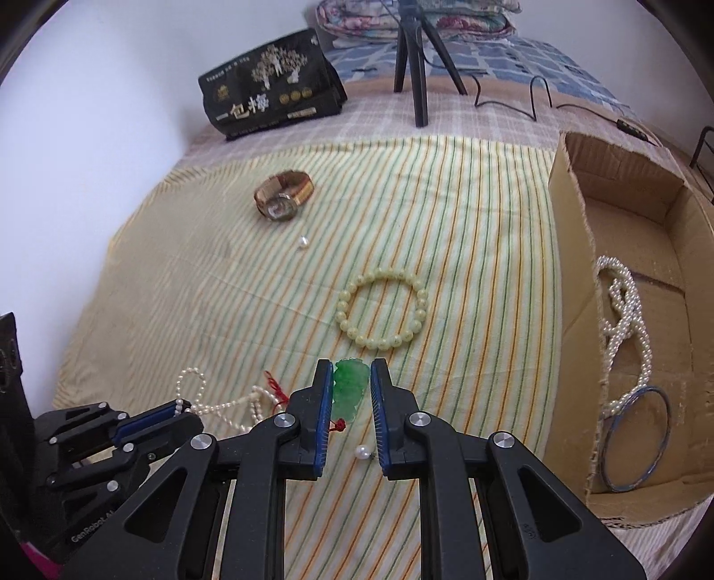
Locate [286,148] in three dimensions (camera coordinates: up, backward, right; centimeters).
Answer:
(19.9, -32.5, -8.7)

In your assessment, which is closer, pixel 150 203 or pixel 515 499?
pixel 515 499

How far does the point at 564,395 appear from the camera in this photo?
0.110 metres

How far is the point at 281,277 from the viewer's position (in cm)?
21.7

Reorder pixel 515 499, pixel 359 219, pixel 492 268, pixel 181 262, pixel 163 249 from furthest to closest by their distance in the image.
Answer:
pixel 163 249 > pixel 181 262 > pixel 359 219 > pixel 492 268 > pixel 515 499

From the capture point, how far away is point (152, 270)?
280 millimetres

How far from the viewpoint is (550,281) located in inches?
6.06

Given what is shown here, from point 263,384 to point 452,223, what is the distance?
184 mm

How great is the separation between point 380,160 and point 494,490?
0.281 m

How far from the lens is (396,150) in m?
0.262

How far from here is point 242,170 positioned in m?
0.321

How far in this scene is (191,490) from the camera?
45 mm

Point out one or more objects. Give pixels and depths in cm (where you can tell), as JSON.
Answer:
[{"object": "green jade pendant", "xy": [350, 393], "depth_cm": 12.2}, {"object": "single pearl earring", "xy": [363, 452], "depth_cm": 14.0}, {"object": "gold wristwatch", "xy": [284, 201], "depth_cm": 24.0}, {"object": "yellow bead bracelet", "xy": [384, 308]}, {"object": "cardboard box", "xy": [576, 277], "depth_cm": 11.9}, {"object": "thin blue bangle", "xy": [636, 440]}]

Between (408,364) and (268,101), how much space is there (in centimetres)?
42.7

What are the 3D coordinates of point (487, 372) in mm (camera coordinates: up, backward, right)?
(-45, -143, 80)

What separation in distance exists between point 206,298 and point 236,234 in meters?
0.073

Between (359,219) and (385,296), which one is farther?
(359,219)

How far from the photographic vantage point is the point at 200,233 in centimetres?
28.0
